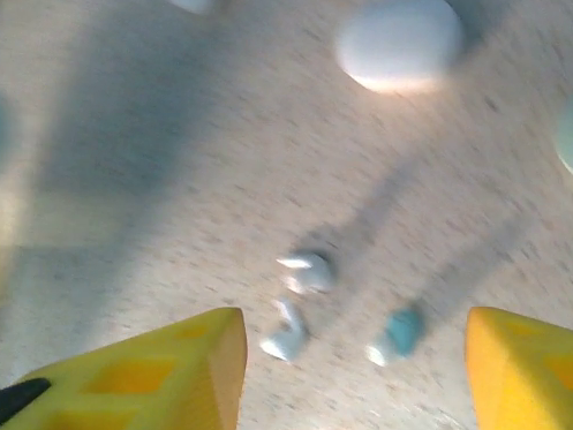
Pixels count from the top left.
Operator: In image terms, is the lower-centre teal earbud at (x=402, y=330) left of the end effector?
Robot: Nope.
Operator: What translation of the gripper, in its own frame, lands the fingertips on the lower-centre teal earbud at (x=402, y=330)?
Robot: Right: 2.2 cm, then down: 8.1 cm, then forward: 7.7 cm.
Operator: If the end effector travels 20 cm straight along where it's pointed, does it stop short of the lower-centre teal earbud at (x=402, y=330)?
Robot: Nope.
